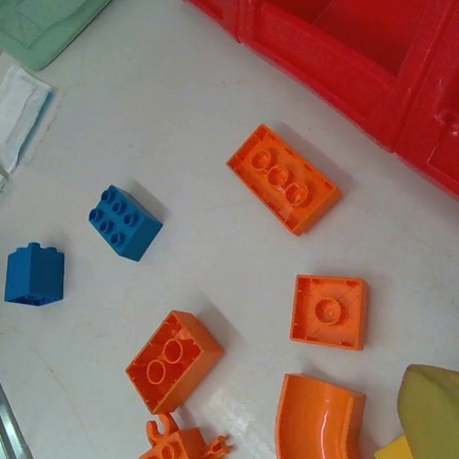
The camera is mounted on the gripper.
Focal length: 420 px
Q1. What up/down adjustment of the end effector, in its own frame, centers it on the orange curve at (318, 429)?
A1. down 3.3 inches

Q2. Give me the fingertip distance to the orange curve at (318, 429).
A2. 4.5 inches

